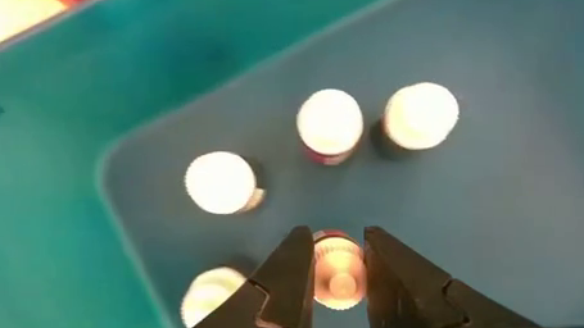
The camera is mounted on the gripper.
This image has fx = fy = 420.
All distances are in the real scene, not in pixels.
Q: distance between the spot at pixel (551, 238) and the spot at pixel (523, 296)? Answer in a sentence.
A string stretched from the spot at pixel (551, 238) to the spot at pixel (523, 296) would measure 0.023 m.
Depth to the spot at pixel (523, 296), please. Answer in a sentence.
Measured from the camera, the spot at pixel (523, 296) is 0.146 m away.
Length of the straight line joining the spot at pixel (62, 246) and the spot at pixel (313, 67)? Answer in a sentence.
The 3D distance between the spot at pixel (62, 246) and the spot at pixel (313, 67) comes to 0.102 m.
How far does the camera sit from the spot at pixel (256, 213)? Answer in a sentence.
The spot at pixel (256, 213) sits 0.152 m from the camera.
How far is the spot at pixel (313, 67) beyond the spot at pixel (62, 246) as seen from the camera? Answer in a sentence.
The distance from the camera to the spot at pixel (313, 67) minus the distance to the spot at pixel (62, 246) comes out to 0.032 m.
How far off is the spot at pixel (91, 265) from whoever took this picture? Answer in a sentence.
In this image, the depth of the spot at pixel (91, 265) is roughly 0.132 m.
please estimate depth for the spot at pixel (551, 238)
Answer in a sentence.
The distance between the lens and the spot at pixel (551, 238) is 0.148 m.
What's the depth of the spot at pixel (247, 233) in this frame? Answer in a sentence.
The camera is separated from the spot at pixel (247, 233) by 0.151 m.
